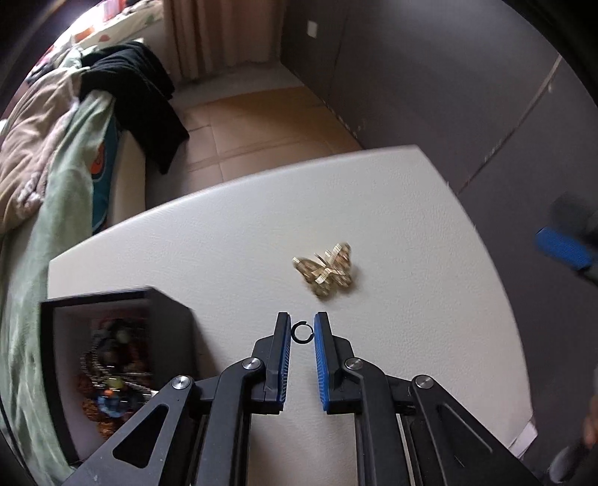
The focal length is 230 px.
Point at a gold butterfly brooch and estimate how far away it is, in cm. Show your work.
Position in the image: (327, 272)
Opposite edges: (304, 279), (351, 264)
Apparent size = sqrt((351 - 304)^2 + (279 - 264)^2) = 49 px
Physical size ≈ 3.4 cm
Depth = focal length * physical size / apparent size = 230 * 3.4 / 49 = 16.0 cm
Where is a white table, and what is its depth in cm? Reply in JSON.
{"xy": [392, 209], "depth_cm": 18.2}
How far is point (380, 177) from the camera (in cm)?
19.3
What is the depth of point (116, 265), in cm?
14.1
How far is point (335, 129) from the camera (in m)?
0.851
